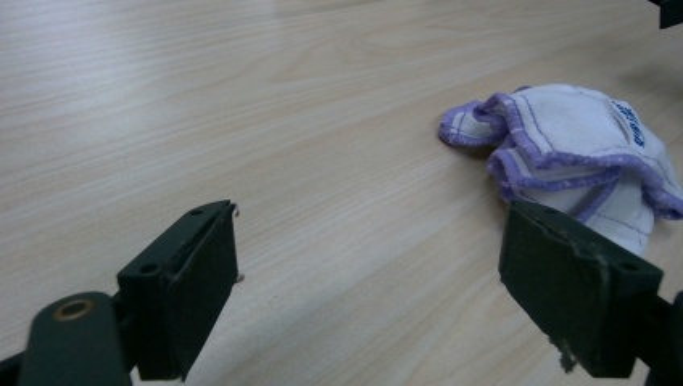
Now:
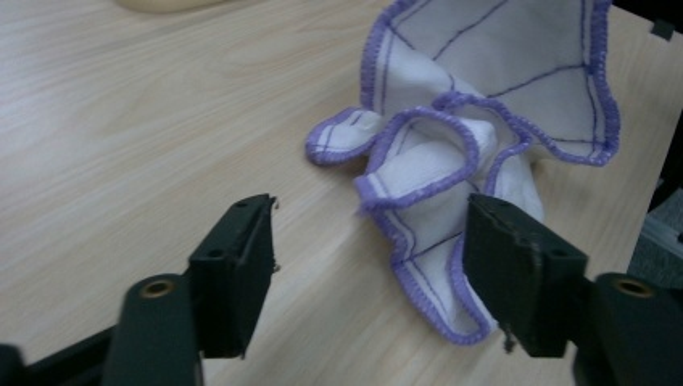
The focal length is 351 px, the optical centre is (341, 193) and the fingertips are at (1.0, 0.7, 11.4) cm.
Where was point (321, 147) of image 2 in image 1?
[455, 129]
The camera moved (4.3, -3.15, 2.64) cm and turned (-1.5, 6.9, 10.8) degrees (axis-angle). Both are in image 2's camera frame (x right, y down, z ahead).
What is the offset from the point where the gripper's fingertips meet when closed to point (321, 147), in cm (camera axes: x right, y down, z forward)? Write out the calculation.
In image 1: (455, 129)
Lens distortion: small
Corrected for the turn = (455, 129) rotated by (1.5, -6.9, -10.8) degrees = (396, 106)
Parallax in x = 396 - 321 = 75 px
Pixels from centre = 396 - 341 = 55 px
Depth = (focal length * move right - pixels from centre * move ahead) / parallax = (351 * 4.3 - 55 * 2.64) / 75 = (1509.3 - 145.2) / 75 = 1364.1 / 75 = 18.2 cm
Right of the camera = (x - centre x) * depth / focal length = (321 - 341) * 18.2 / 351 = -1.0 cm
Down from the camera = (y - centre y) * depth / focal length = (147 - 193) * 18.2 / 351 = -2.4 cm
Offset = (right, down, depth) - fingertips = (-1.0, -2.4, 18.2) - (1.0, 0.7, 11.4) = (-2.0, -3.1, 6.8) cm
Between the fingers? no
